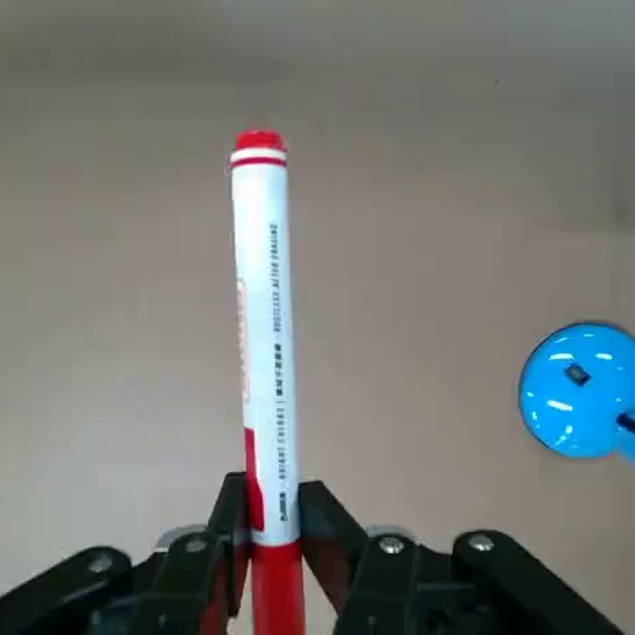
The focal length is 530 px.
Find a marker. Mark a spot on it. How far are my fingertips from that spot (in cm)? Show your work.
Where the fingertips would meet: pixel (284, 495), depth ≈ 15.6 cm
Marker: pixel (259, 159), depth ≈ 13.4 cm
Forward = object depth - fingertip depth = 13.4 - 15.6 = -2.2 cm
Right of the fingertips ≈ -0.5 cm
Down from the fingertips ≈ -9.3 cm
Total distance = √(forward² + right² + down²) = √((-2.2)² + (-0.5)² + (-9.3)²) = 9.6 cm
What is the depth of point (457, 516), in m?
0.56
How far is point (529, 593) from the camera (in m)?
0.09
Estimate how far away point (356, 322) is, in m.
0.53
